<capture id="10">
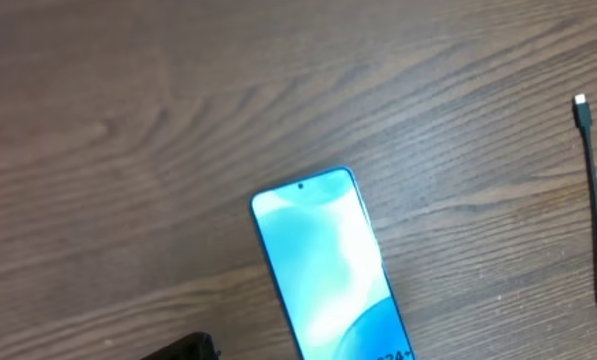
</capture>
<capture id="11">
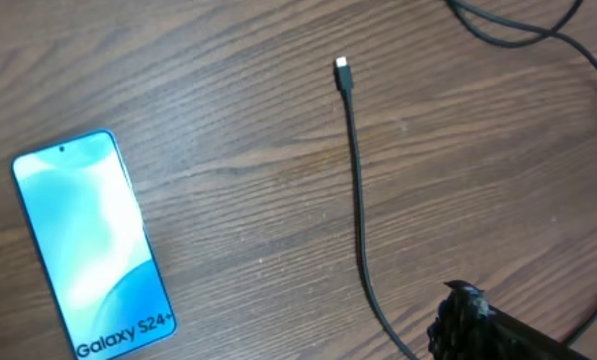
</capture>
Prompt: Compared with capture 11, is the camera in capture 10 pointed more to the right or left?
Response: left

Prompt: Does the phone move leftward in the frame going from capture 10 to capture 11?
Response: yes

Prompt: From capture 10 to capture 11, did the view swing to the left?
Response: no

